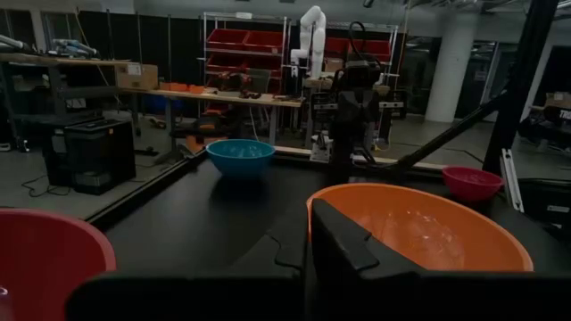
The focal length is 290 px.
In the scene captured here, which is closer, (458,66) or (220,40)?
(220,40)

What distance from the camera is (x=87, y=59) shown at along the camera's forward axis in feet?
9.436

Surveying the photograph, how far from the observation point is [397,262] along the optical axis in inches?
2.43

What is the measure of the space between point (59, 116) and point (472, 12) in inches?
213.10

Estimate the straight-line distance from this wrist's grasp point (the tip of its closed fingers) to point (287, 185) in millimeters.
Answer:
516

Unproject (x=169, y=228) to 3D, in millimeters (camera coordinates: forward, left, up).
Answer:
(428, 175, -97)

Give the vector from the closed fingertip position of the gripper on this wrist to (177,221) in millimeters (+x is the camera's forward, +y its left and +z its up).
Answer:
(339, 181, -72)

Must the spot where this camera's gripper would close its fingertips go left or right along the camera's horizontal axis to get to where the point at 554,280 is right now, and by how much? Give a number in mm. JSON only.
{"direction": "right", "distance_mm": 23}

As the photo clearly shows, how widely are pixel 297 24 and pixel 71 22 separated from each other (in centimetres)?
275.3

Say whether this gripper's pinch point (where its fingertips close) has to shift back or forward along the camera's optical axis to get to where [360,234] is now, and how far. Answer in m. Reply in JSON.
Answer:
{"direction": "back", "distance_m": 0.034}

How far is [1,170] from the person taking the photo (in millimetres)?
2312

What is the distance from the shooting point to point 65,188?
83.83 inches

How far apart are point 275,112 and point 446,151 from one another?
2293 mm

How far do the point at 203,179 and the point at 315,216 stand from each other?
1.825ft

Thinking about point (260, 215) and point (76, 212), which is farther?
point (76, 212)

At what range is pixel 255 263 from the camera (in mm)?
62

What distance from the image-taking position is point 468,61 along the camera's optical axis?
14.620 feet

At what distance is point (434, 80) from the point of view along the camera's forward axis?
4549 millimetres

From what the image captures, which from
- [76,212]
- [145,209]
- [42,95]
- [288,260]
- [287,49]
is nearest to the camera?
[288,260]

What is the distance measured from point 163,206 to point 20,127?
3190 millimetres

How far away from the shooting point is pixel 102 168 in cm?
204.8

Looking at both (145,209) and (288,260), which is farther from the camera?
(145,209)

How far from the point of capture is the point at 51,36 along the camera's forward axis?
3494 millimetres

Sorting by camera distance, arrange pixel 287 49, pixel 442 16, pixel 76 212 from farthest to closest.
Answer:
1. pixel 442 16
2. pixel 287 49
3. pixel 76 212

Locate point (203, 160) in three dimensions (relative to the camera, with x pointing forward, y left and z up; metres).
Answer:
(0.729, 0.211, 0.006)

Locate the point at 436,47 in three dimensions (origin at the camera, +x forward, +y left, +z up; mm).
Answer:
(4433, -2309, 1790)

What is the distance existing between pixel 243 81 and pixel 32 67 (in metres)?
2.061
